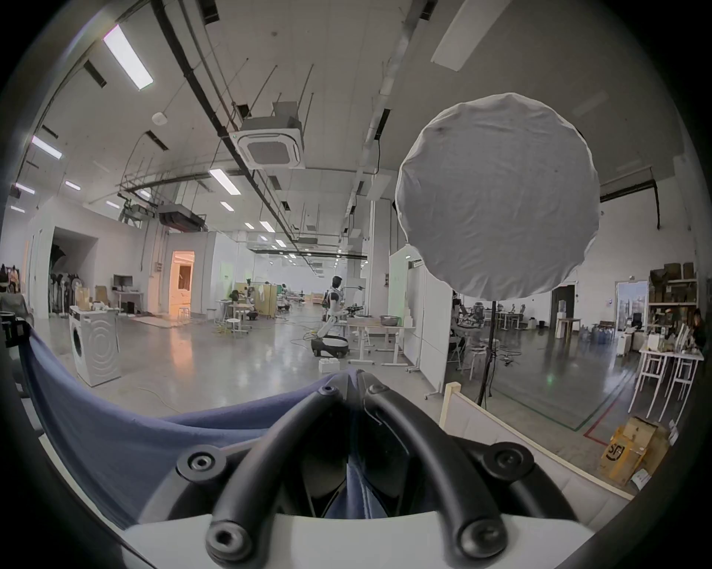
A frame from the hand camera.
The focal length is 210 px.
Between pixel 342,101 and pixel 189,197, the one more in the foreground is pixel 342,101.
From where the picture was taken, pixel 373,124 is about 3.1 m away.
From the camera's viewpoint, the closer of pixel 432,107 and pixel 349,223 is pixel 432,107.
